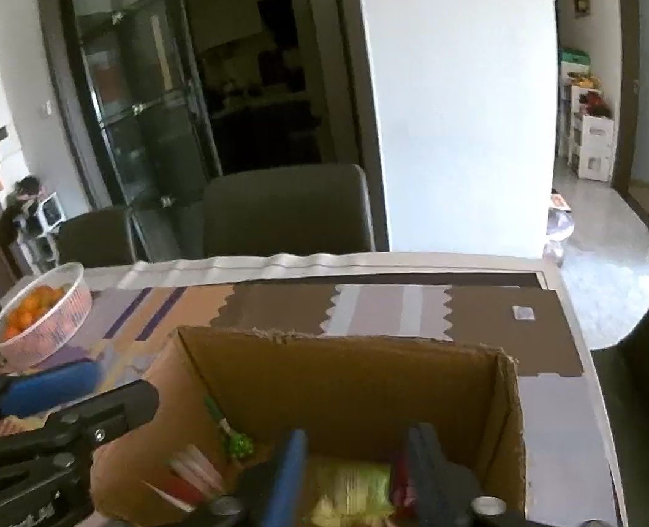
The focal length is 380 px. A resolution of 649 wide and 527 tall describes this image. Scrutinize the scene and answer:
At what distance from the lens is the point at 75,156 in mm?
1644

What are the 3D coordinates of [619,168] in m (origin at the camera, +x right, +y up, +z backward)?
(2.466, 0.959, -2.462)

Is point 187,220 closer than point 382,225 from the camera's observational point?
No

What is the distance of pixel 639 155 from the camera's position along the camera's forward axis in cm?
228.7

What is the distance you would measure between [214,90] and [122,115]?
81.80 inches

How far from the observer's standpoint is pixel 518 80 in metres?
0.990

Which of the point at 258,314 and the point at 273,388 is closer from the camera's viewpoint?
the point at 273,388

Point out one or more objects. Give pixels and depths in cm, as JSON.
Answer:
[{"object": "open cardboard box", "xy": [350, 364], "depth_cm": 22.9}, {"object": "yellow-green snack pack", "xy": [350, 493], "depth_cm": 26.3}]

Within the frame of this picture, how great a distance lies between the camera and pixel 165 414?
240mm

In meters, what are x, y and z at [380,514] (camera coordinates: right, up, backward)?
(0.041, -0.190, -0.240)

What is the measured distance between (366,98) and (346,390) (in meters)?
1.130

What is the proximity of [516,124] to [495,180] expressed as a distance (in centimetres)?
21.8

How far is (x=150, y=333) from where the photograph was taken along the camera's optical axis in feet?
1.744

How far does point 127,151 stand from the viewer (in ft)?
5.593

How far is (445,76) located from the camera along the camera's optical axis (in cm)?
106.0

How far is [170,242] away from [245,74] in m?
2.209

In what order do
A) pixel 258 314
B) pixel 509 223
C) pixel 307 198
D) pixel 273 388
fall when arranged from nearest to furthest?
pixel 273 388, pixel 258 314, pixel 307 198, pixel 509 223

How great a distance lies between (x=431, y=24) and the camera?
98.1 cm
